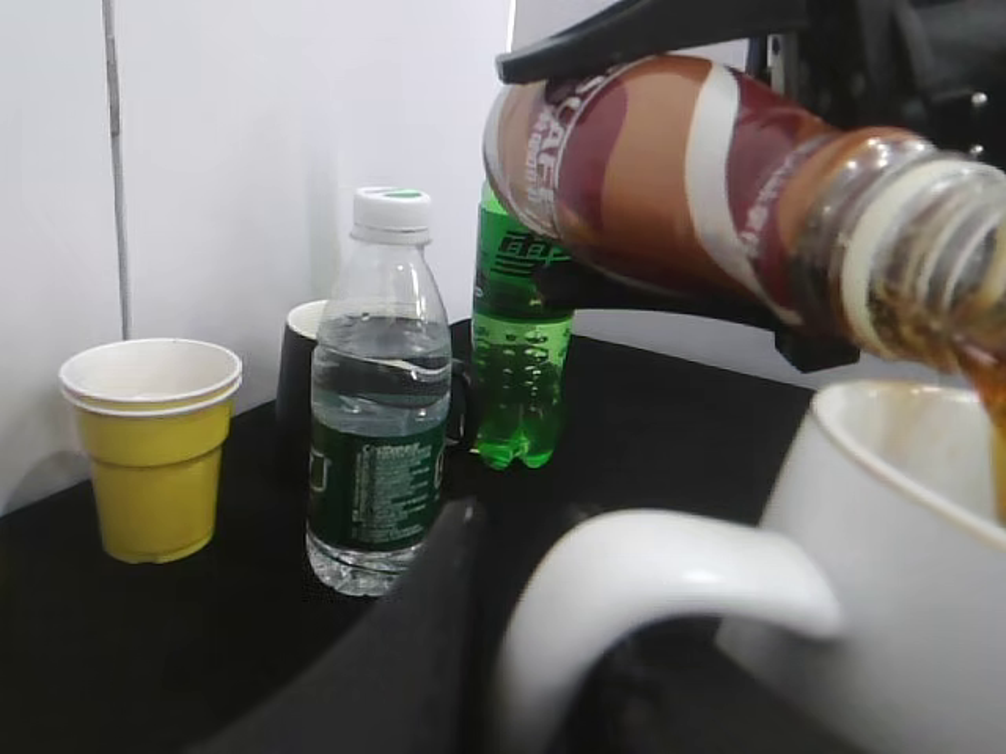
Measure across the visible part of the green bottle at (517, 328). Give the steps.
Actual size ~ 6.3 cm
Endpoints: (470, 325), (570, 333)
Apparent size = sqrt((570 - 470)**2 + (333 - 325)**2) = 100 px
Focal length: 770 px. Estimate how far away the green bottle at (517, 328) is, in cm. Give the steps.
Depth = focal length * actual size / apparent size = 770 * 6.3 / 100 = 48.5 cm
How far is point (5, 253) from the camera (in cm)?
35.2
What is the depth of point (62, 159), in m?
0.367
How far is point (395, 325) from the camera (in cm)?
31.9
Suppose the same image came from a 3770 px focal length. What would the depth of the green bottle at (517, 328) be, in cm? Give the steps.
Depth = focal length * actual size / apparent size = 3770 * 6.3 / 100 = 237.5 cm
